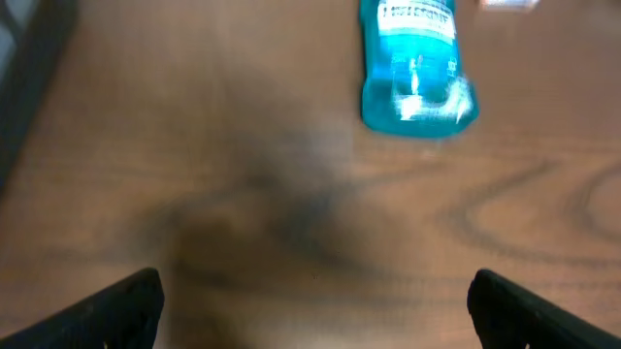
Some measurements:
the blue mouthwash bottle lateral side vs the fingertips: Right
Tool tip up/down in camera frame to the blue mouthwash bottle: Up
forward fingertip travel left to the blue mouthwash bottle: 14.8 cm
